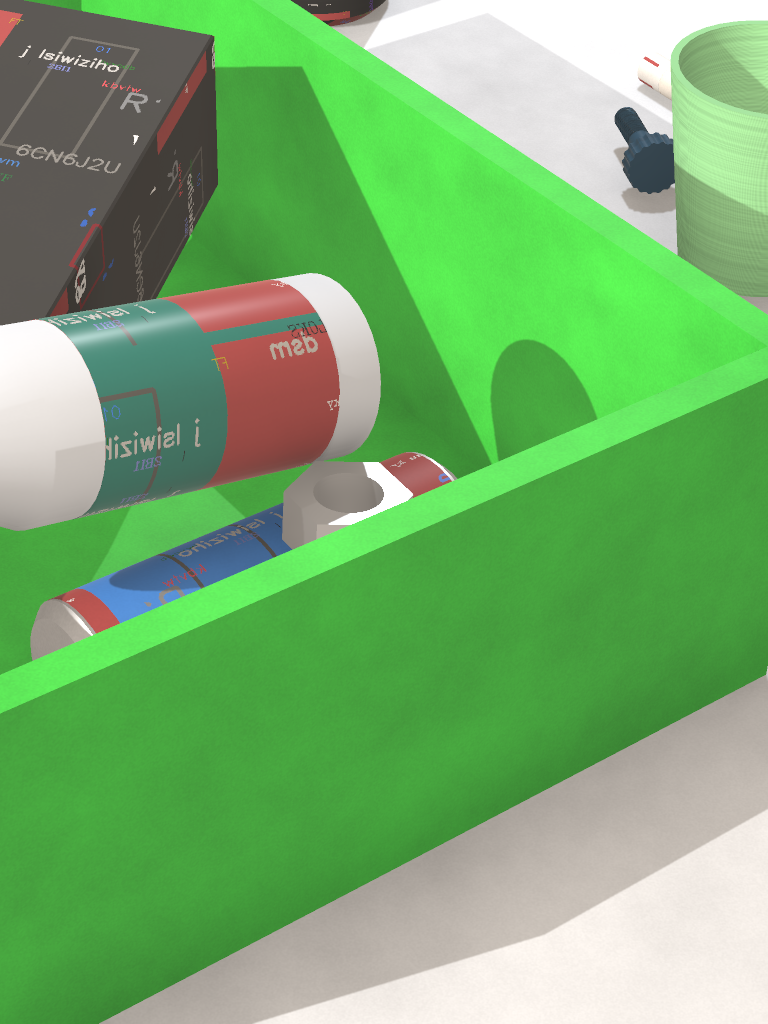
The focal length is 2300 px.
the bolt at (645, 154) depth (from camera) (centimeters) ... 92.7
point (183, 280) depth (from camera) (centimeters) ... 87.0
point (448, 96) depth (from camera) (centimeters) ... 100.0
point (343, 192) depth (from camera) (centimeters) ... 79.2
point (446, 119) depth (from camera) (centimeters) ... 73.4
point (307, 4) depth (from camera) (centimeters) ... 103.5
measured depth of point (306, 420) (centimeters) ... 64.5
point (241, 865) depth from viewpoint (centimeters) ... 59.6
